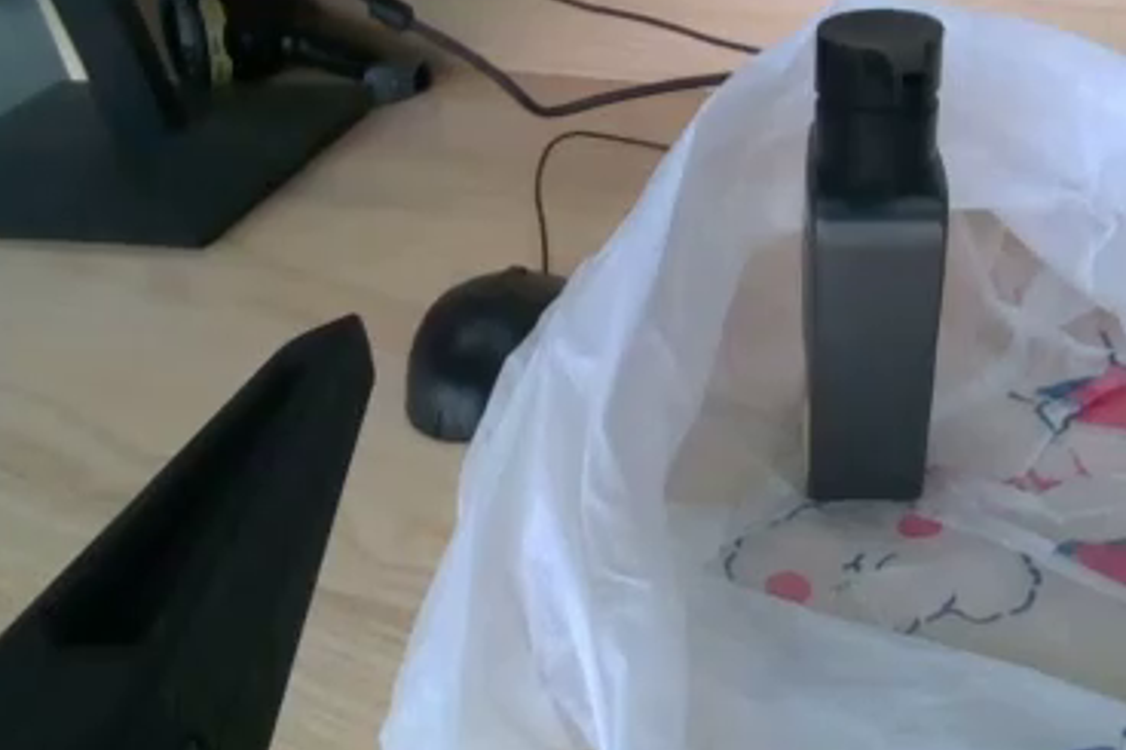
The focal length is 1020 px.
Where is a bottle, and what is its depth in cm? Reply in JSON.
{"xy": [876, 188], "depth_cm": 25.6}
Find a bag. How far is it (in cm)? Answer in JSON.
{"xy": [748, 687], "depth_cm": 24.9}
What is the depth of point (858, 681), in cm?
25.2
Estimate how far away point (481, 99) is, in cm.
60.2
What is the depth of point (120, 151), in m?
0.555
